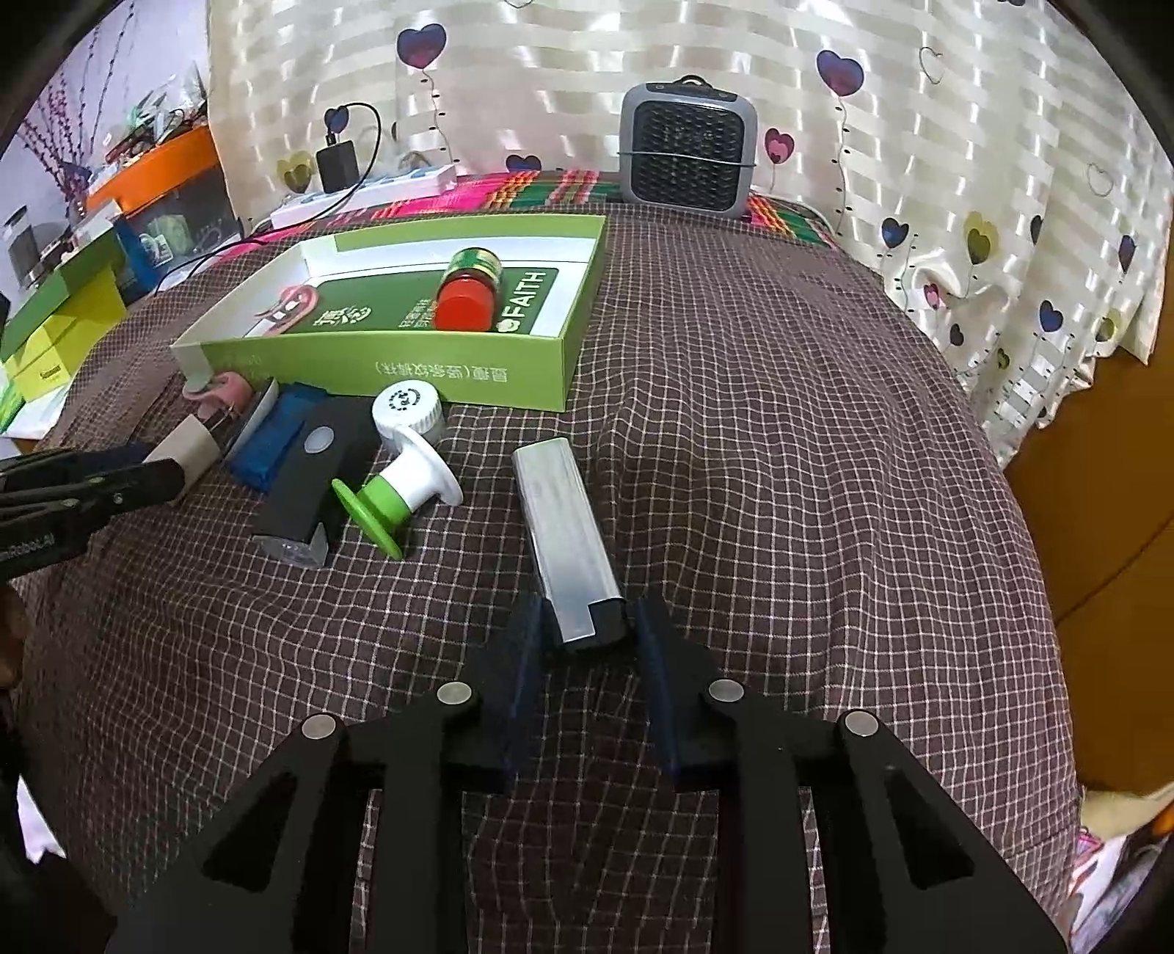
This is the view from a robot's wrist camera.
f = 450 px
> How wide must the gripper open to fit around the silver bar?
19mm
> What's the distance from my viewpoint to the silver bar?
128mm
